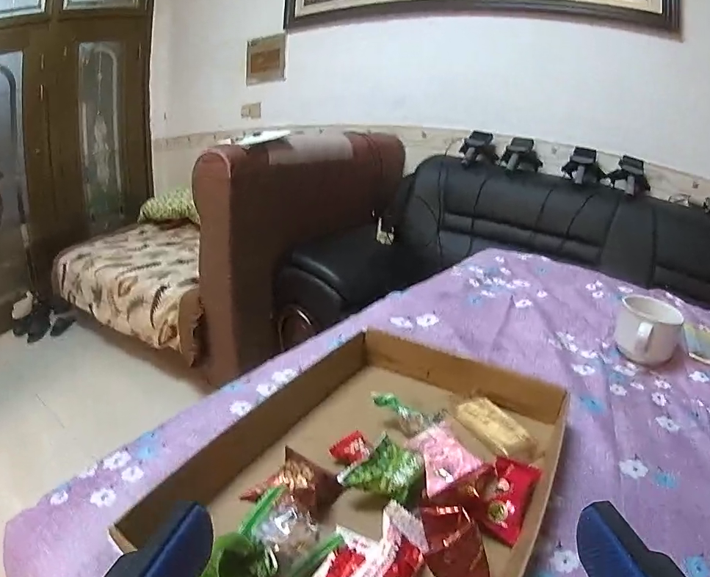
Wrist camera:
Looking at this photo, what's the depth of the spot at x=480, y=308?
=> Estimated at 22.4 in.
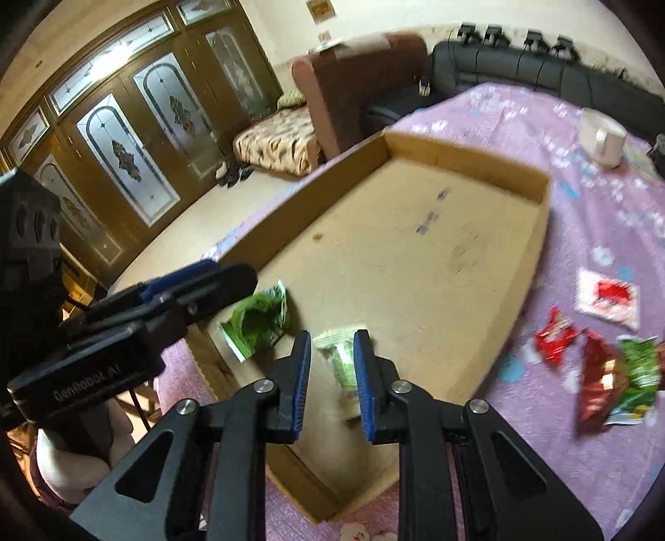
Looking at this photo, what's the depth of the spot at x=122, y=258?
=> Estimated at 87.0 in.
